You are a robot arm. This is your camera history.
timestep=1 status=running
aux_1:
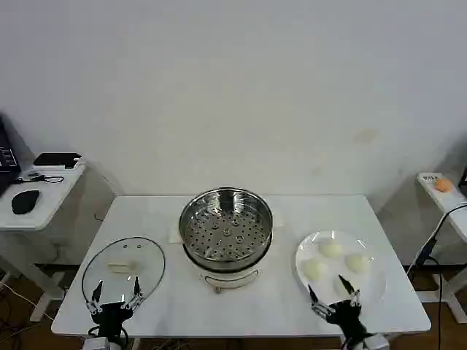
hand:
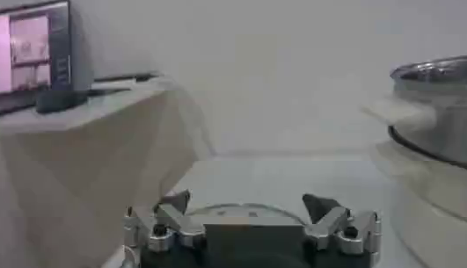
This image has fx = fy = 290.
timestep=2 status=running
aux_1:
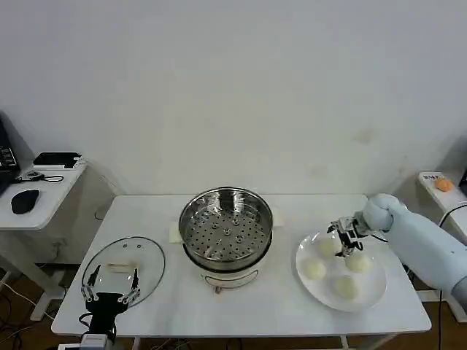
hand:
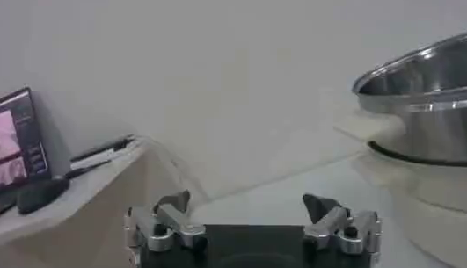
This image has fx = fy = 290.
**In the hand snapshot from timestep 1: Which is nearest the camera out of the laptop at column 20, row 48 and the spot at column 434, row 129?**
the spot at column 434, row 129

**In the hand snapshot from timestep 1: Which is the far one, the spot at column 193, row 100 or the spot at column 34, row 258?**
the spot at column 34, row 258

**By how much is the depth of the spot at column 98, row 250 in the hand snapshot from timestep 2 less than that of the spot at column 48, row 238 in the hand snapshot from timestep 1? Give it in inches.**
5.7 in

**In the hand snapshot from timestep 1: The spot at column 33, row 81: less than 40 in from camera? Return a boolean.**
true

